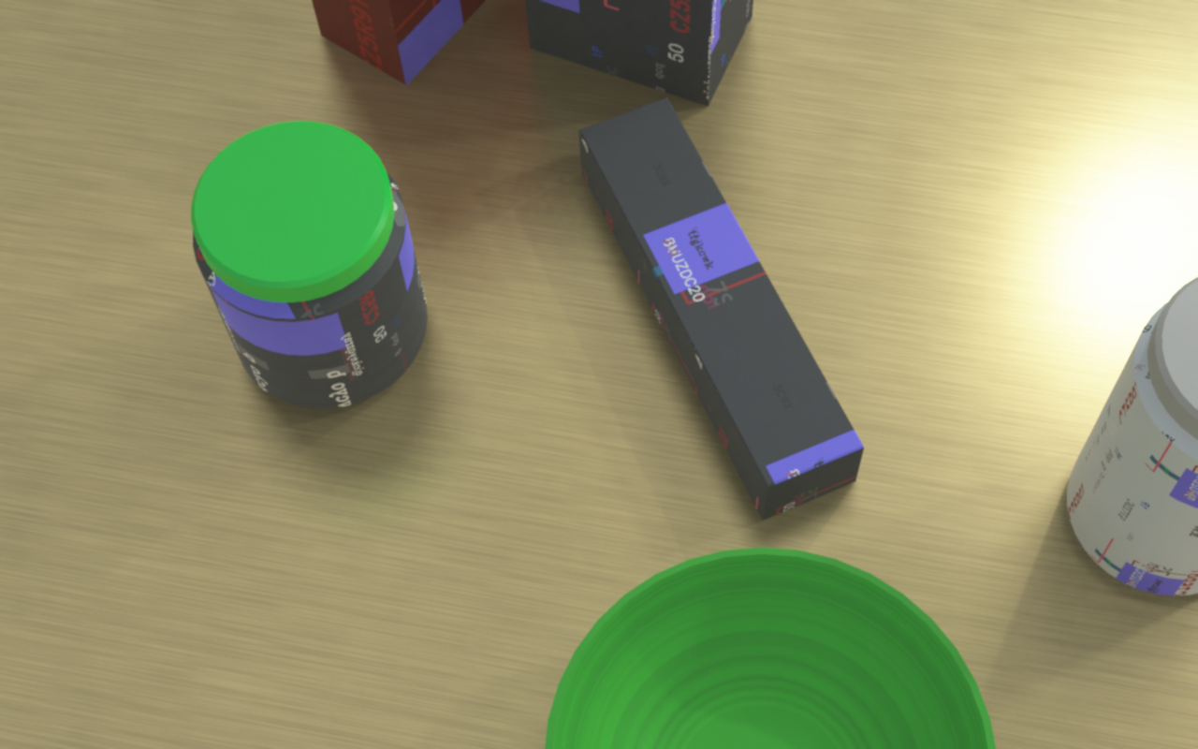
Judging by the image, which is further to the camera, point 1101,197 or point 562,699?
point 1101,197

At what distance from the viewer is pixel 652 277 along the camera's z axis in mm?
779

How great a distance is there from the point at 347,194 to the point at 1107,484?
327 millimetres

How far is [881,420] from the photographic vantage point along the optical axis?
775mm

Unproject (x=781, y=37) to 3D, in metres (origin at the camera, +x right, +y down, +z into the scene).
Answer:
(0.092, -0.169, 0.877)

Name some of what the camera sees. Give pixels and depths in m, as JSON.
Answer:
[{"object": "jar", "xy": [310, 263], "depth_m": 0.696}]

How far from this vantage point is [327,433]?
780 millimetres

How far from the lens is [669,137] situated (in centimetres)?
80.6

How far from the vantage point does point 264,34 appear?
2.912 ft

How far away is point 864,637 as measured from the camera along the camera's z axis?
0.70m

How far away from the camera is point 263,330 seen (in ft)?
2.37

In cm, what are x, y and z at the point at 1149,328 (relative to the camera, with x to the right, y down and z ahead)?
(20.5, -1.7, 64.9)

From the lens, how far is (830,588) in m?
0.70

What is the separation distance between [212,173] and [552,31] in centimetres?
21.3

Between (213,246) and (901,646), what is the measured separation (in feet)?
1.04

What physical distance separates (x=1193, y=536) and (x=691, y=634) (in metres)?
0.20

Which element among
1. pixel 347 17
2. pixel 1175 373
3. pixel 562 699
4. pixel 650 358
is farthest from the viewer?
pixel 347 17
